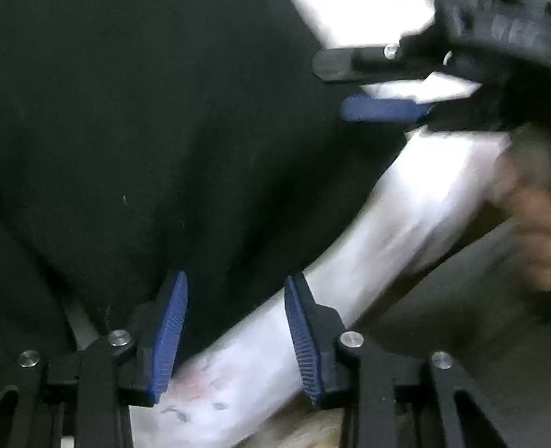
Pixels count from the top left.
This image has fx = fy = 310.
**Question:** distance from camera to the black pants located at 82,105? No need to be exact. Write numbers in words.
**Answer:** Five inches

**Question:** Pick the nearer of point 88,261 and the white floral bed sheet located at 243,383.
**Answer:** Point 88,261

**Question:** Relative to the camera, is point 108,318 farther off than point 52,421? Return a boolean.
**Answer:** True

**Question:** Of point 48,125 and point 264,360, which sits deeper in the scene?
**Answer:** Point 264,360

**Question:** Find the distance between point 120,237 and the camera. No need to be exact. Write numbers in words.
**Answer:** Six inches

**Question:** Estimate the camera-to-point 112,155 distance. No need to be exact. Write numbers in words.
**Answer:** Six inches

